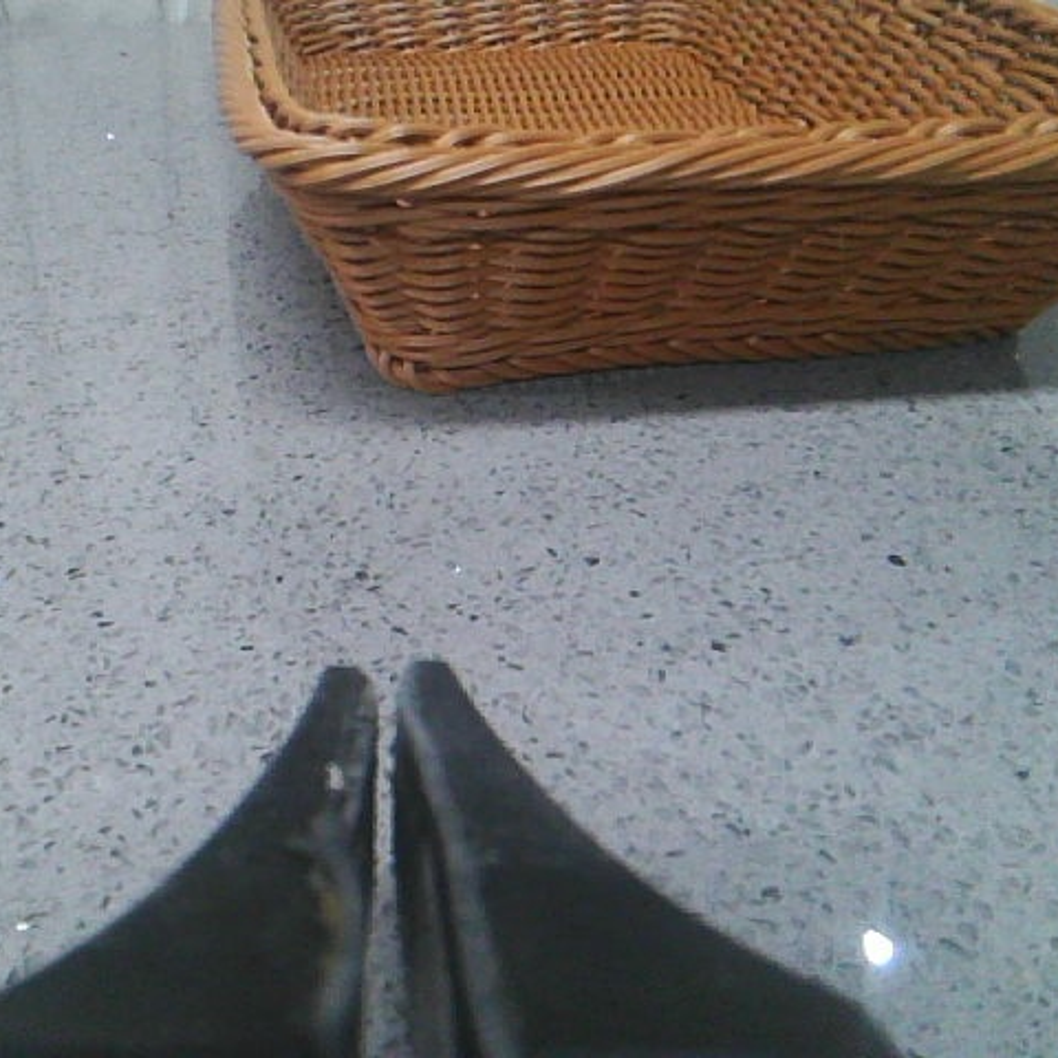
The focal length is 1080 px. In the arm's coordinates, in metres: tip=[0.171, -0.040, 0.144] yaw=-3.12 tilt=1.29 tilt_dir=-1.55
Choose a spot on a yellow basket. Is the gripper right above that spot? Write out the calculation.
Yellow basket: at (534, 186)
Spot straight below the gripper: (361, 994)
Offset right in the image ≈ 0.028 m
Offset up in the image ≈ 0.123 m
Image right, in the arm's axes = (cos(yaw), sin(yaw)) = (cos(-3.12), sin(-3.12)) = (-1.000, -0.022)
Image up, in the arm's axes = (-sin(yaw), cos(yaw)) = (0.022, -1.000)
Move = offset right × image right + offset up × image up = 0.028 × (-1.000, -0.022) + 0.123 × (0.022, -1.000) = (-0.025, -0.124) m
New position = tip + move = (0.171, -0.040) + (-0.025, -0.124) = (0.146, -0.164) m
Distance to move = √((-0.025)² + (-0.124)²) = 0.126 m
Lined up (within 0.02 m)? 0.126 ≥ 0.02, so no
